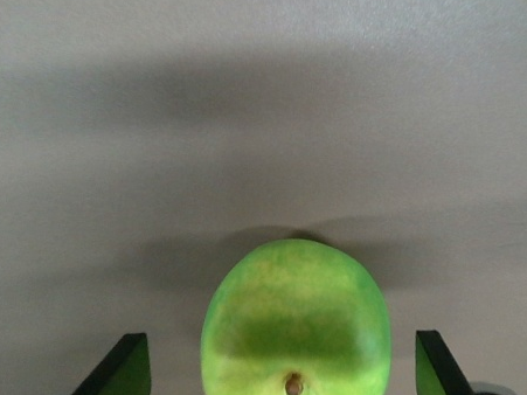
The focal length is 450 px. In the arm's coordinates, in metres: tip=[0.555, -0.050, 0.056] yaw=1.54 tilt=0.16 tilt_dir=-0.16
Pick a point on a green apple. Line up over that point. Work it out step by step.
Green apple: at (295, 340)
Where the gripper would land: (283, 332)
Offset right in the image ~ 0.004 m
Offset up in the image ~ -0.003 m
Image right, in the arm's axes = (cos(yaw), sin(yaw)) = (cos(1.54), sin(1.54)) = (0.031, 1.000)
Image up, in the arm's axes = (-sin(yaw), cos(yaw)) = (-1.000, 0.031)
Move = offset right * image right + offset up * image up = 0.004 * (0.031, 1.000) + (-0.003) * (-1.000, 0.031) = (0.003, 0.004) m
Goal = tip + move = (0.555, -0.050) + (0.003, 0.004) = (0.558, -0.046) m
Length of the move = sqrt(0.003**2 + 0.004**2) = 0.005 m
Already lined up (within 0.02 m)? 0.005 < 0.02, so yes
